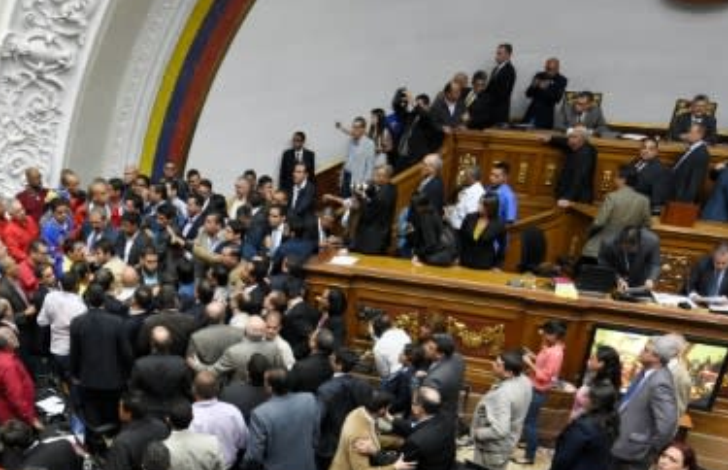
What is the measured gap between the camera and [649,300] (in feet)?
21.8

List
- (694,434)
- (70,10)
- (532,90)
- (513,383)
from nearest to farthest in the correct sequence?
1. (513,383)
2. (694,434)
3. (70,10)
4. (532,90)

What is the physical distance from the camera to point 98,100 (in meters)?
9.59

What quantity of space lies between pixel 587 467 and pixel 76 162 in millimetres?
7081

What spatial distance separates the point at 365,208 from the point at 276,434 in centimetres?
337

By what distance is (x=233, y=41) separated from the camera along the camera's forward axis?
11064 millimetres

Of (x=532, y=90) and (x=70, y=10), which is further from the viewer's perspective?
(x=532, y=90)

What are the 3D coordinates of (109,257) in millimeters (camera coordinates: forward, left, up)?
(6931, 2315, -194)

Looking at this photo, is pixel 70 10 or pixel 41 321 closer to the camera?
pixel 41 321

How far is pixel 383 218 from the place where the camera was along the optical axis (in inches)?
297

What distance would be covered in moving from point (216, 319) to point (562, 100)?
698 cm

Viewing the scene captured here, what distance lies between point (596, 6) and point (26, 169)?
25.1 ft

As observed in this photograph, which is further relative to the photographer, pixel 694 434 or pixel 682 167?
pixel 682 167

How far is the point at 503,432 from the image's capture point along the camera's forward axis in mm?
5132

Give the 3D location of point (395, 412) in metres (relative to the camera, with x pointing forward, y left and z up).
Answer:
(5.15, -0.19, -1.16)

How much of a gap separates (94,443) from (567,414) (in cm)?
388

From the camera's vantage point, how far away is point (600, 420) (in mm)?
4827

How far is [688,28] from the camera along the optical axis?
11255mm

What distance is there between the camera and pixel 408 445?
4350mm

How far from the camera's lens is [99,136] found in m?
9.85

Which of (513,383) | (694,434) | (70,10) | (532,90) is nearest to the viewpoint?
(513,383)

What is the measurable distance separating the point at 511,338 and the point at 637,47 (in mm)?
6118

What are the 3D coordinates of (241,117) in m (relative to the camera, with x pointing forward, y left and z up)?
(11.55, 1.81, 1.69)
